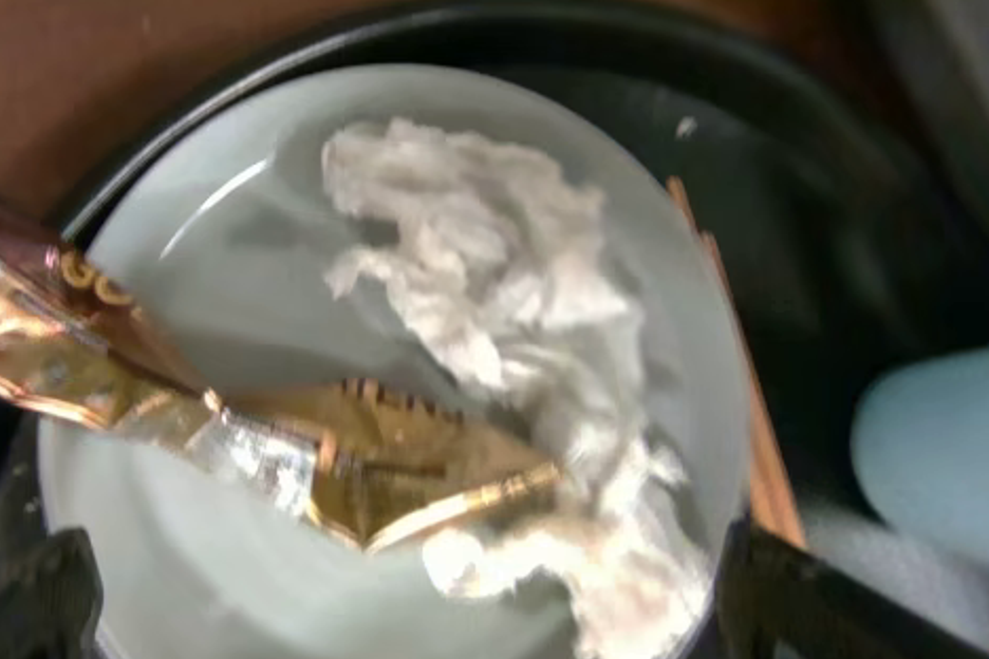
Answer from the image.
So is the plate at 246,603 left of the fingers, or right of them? left
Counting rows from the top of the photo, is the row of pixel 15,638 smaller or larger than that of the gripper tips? larger
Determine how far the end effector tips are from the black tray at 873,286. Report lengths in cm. 22.5 centimeters
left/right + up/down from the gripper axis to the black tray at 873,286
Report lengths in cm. right 16.4 centimeters, down 2.3 centimeters
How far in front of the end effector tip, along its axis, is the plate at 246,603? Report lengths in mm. 54 millimeters
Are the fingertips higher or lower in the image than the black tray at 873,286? lower
